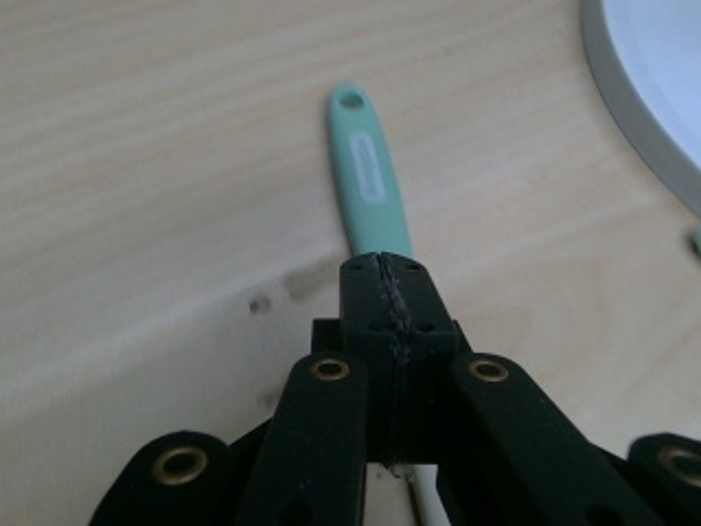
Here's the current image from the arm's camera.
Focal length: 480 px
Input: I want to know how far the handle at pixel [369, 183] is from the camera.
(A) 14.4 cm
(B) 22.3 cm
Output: (A)
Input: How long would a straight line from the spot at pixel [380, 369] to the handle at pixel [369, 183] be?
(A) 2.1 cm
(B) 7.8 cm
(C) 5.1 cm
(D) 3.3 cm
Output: (B)
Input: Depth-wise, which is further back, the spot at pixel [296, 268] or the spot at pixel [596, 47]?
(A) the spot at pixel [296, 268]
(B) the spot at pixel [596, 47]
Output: (B)
